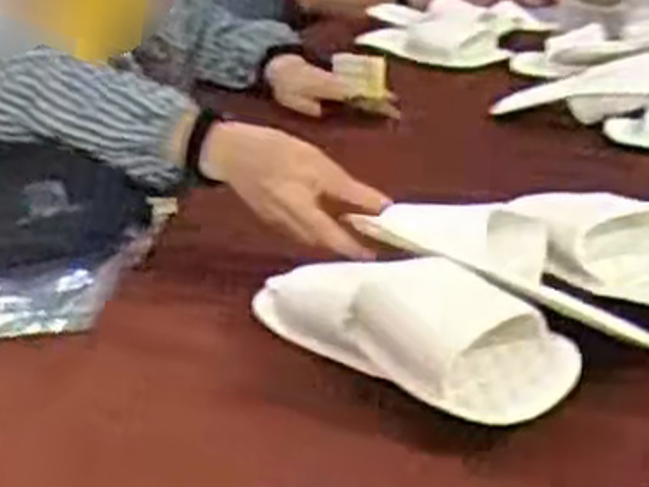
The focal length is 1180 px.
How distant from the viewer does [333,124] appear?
140.5cm

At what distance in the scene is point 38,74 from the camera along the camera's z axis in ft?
3.654

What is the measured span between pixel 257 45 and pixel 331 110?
197mm

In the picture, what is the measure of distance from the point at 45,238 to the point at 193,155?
15.6cm

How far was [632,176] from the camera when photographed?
43.89 inches

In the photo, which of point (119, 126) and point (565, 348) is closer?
point (565, 348)

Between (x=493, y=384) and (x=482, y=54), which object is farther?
(x=482, y=54)

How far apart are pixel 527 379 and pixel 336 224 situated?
0.278 meters

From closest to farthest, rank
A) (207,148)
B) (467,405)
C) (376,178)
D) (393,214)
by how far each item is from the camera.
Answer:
(467,405)
(393,214)
(207,148)
(376,178)

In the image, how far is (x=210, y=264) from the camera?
1090mm

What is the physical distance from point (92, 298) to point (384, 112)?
0.569 metres

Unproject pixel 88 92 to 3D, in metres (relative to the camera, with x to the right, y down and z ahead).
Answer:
(-0.213, -0.137, 1.064)

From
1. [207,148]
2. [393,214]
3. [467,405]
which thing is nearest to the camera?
[467,405]

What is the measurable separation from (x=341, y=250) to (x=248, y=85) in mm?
524

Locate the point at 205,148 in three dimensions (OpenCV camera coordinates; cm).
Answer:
(-10.3, -8.2, 101.8)

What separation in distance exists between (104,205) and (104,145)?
5.6cm

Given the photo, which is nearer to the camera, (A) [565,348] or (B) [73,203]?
(A) [565,348]

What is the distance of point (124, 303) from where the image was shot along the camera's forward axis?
89.8cm

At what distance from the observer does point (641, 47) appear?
4.563 feet

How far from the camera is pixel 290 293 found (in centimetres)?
89.5

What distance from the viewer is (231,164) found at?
3.331 ft

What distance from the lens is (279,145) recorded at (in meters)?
1.003

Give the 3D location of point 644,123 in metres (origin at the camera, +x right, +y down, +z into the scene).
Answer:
(0.331, -0.124, 1.212)
